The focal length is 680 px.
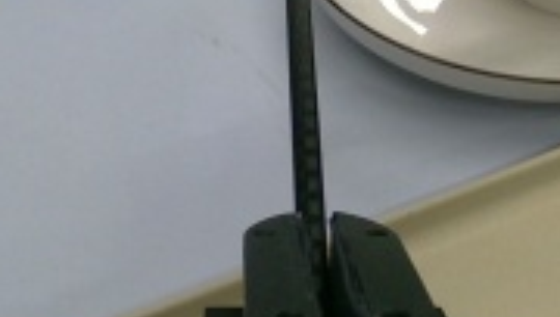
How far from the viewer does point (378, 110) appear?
0.25m

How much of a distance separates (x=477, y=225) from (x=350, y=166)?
0.05 meters

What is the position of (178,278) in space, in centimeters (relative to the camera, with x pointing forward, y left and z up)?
(20.8, 3.2, -3.8)

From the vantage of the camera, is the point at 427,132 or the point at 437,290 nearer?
the point at 437,290

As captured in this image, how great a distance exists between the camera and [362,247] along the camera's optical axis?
0.307ft

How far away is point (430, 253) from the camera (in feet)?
0.68

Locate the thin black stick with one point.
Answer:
(300, 48)

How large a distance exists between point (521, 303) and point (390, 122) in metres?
0.08

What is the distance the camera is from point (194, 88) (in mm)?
266

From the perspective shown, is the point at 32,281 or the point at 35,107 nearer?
the point at 32,281

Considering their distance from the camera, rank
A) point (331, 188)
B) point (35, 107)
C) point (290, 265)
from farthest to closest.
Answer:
point (35, 107) → point (331, 188) → point (290, 265)

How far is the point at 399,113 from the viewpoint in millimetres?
252

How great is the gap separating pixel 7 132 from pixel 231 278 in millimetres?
117

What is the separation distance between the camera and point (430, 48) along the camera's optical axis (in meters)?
0.26

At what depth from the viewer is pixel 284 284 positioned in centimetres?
8.2

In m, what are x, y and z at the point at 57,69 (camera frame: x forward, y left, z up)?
(0.277, 0.091, 0.036)

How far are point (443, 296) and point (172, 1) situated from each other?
0.18 m

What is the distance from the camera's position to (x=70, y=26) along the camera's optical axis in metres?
0.29
